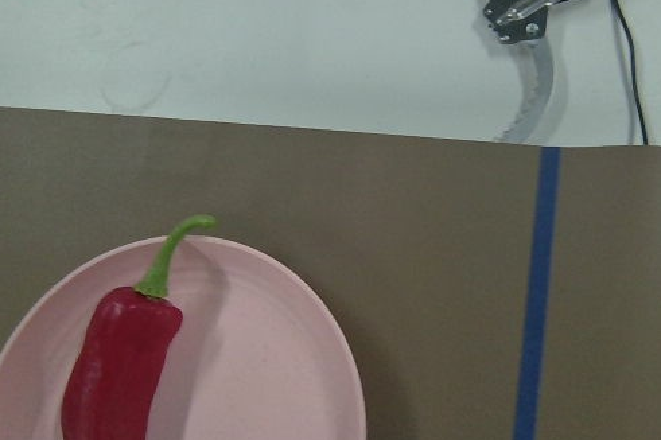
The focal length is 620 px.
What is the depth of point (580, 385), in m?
0.304
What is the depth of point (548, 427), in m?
0.302
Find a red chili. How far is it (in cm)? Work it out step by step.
Pixel: (113, 413)
Edge pixels: (77, 358), (158, 380)
Size in pixels = √((158 − 77)² + (380 − 358)²) = 84 px
Real size ≈ 4.0 cm
Distance from the camera = focal length × real size / size in pixels = 620 × 4.0 / 84 = 29.5 cm
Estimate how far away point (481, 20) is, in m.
0.469
